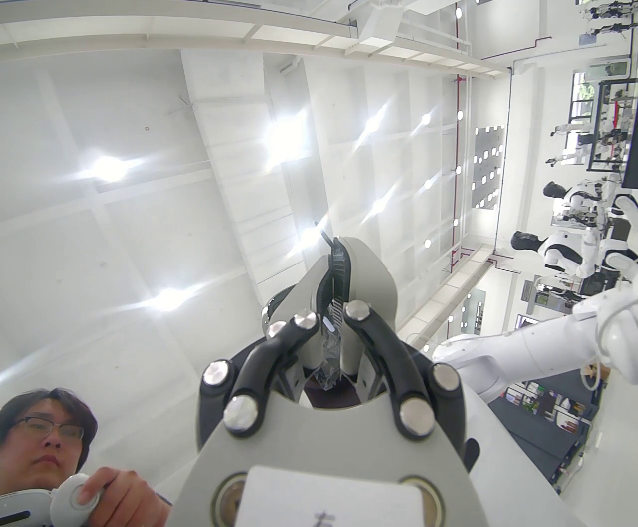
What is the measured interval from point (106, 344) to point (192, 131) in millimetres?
3995

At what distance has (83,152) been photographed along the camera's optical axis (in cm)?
325.0

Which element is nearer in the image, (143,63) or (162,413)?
(143,63)

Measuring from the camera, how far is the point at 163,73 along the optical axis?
3635 mm

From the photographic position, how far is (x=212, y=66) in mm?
3723

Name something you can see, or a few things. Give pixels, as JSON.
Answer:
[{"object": "white label", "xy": [329, 493]}]

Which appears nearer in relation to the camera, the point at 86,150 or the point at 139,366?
the point at 86,150

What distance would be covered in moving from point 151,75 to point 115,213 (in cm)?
232.5

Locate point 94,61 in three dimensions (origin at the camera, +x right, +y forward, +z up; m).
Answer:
(-3.521, 3.081, 2.889)

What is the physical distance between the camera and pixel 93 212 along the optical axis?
134.84 inches

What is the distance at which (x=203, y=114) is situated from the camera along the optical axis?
12.486 ft

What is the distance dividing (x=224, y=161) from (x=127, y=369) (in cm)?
413.0

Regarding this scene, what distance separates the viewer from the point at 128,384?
4.020 m

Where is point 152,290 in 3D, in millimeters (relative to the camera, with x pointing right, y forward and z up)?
(-3138, 4105, -667)

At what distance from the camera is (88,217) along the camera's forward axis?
11.137ft

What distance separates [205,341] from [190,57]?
5.118 m

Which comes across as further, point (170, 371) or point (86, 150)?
point (170, 371)

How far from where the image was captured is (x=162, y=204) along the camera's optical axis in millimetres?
3991
